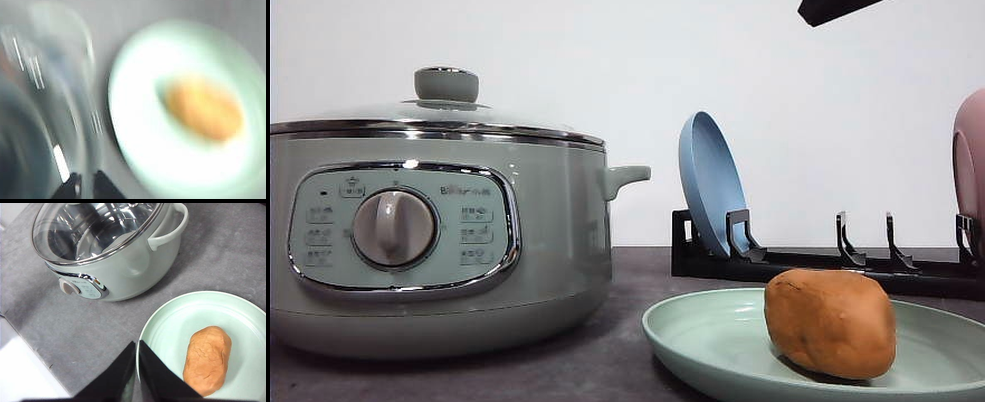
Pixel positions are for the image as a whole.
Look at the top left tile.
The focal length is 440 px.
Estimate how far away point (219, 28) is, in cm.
59.9
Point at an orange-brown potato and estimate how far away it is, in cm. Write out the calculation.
Pixel: (204, 109)
Edge pixels: (168, 85), (242, 130)
Span in pixels = √((242 − 168)² + (130 − 85)²) = 87 px
Physical span ≈ 9.4 cm
Depth = focal length × physical span ÷ span in pixels = 440 × 9.4 ÷ 87 = 47.5 cm
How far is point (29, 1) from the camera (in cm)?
55.6
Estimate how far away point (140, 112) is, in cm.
52.4
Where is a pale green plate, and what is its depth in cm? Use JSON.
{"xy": [149, 127], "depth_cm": 51.7}
